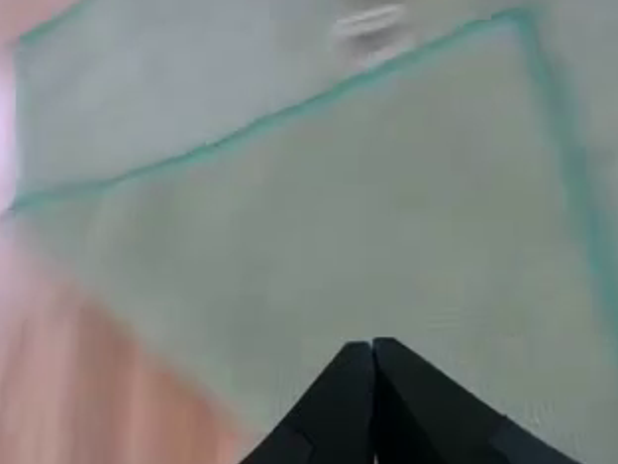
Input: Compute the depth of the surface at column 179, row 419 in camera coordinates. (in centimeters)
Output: I'd estimate 24.3 centimeters.
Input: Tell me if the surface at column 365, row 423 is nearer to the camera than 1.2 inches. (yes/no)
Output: No
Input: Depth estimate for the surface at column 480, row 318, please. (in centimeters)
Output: Somewhere near 19.8 centimeters.
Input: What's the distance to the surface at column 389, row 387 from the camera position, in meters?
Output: Approximately 0.085 meters.
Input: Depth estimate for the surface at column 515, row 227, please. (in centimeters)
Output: Maybe 20.2 centimeters.
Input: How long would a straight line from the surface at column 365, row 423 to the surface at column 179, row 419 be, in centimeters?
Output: I get 18.6 centimeters.
